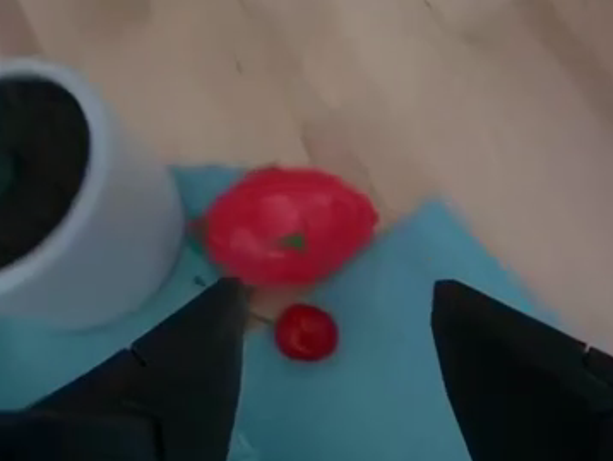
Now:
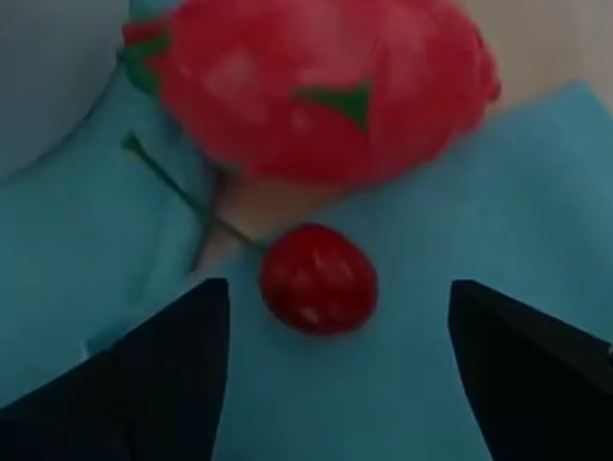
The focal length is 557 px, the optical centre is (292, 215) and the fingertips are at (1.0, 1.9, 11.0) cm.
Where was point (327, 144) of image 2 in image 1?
[294, 263]
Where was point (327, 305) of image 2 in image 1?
[312, 345]
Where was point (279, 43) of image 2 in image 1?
[262, 221]
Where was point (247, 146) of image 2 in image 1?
[255, 271]
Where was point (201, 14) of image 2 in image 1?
[223, 215]
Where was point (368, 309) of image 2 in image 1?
[335, 343]
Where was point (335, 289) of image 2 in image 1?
[313, 335]
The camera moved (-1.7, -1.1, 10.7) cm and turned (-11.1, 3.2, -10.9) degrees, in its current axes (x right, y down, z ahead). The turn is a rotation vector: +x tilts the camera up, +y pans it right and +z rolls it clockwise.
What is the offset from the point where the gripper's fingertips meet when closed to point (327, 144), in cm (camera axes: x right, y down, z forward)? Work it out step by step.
Match in image 1: (294, 263)
Lens distortion: small
Without the rotation = (294, 263) rotated by (11.1, -3.2, 10.9) degrees = (264, 152)
Disparity in x = 264 - 327 = -63 px
Pixels from centre = 264 - 292 = -28 px
Depth = (focal length * move right - pixels from centre * move ahead) / disparity = (557 * (-1.7) - (-28) * 10.7) / (-63) = (-946.9 - (-299.6)) / (-63) = -647.3 / (-63) = 10.3 cm
Right of the camera = (x - centre x) * depth / focal length = (327 - 292) * 10.3 / 557 = 0.6 cm
Down from the camera = (y - centre y) * depth / focal length = (144 - 215) * 10.3 / 557 = -1.3 cm
Offset = (right, down, depth) - fingertips = (0.6, -1.3, 10.3) - (1.0, 1.9, 11.0) = (-0.4, -3.2, -0.7) cm
Would closing now pinch that exact spot? no
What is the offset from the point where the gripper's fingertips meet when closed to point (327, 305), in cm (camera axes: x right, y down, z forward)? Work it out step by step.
Match in image 1: (312, 345)
Lens distortion: small
Without the rotation = (312, 345) rotated by (11.1, -3.2, 10.9) degrees = (267, 234)
Disparity in y = 234 - 305 = -71 px
Pixels from centre = 234 - 215 = 19 px
Depth = (focal length * move down - pixels from centre * move ahead) / disparity = (557 * (-1.1) - 19 * 10.7) / (-71) = (-612.7 - 203.3) / (-71) = -816 / (-71) = 11.5 cm
Right of the camera = (x - centre x) * depth / focal length = (327 - 292) * 11.5 / 557 = 0.7 cm
Down from the camera = (y - centre y) * depth / focal length = (305 - 215) * 11.5 / 557 = 1.9 cm
Offset = (right, down, depth) - fingertips = (0.7, 1.9, 11.5) - (1.0, 1.9, 11.0) = (-0.3, 0.0, 0.5) cm
Would closing now pinch that exact spot? maybe
